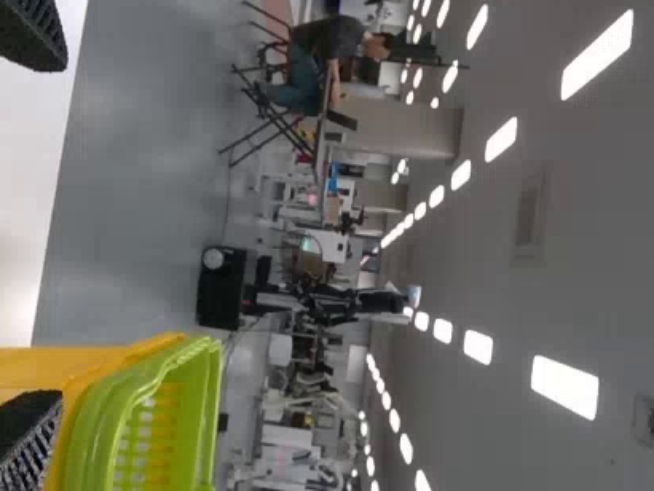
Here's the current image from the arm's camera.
Question: Of point column 401, row 117 and point column 501, row 337, which has the smaller depth?
Answer: point column 501, row 337

Question: Give me the range from the camera to point column 122, row 177.
Answer: 2.79 m

Question: How much deeper does point column 184, row 436 sit in the image than point column 94, row 490?
Answer: 0.25 m

Question: camera to point column 243, row 102 distance pls
Answer: 5.31 m

